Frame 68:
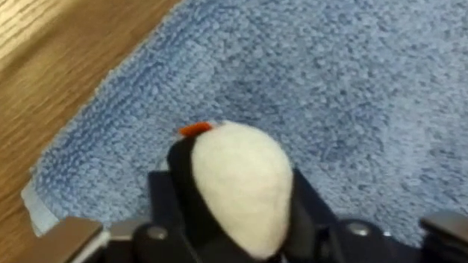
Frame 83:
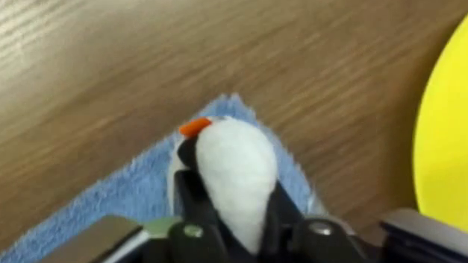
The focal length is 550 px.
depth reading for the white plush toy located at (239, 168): 14.9 centimetres
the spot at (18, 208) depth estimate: 24.5 centimetres
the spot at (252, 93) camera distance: 26.1 centimetres
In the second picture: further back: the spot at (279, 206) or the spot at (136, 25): the spot at (136, 25)
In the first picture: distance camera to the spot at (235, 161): 15.6 centimetres
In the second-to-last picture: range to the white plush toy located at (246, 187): 15.2 centimetres
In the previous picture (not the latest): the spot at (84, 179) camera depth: 18.2 centimetres
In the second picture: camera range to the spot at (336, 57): 26.7 centimetres
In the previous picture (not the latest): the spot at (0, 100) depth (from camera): 19.3 centimetres
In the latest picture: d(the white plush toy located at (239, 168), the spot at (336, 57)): 13.4 centimetres
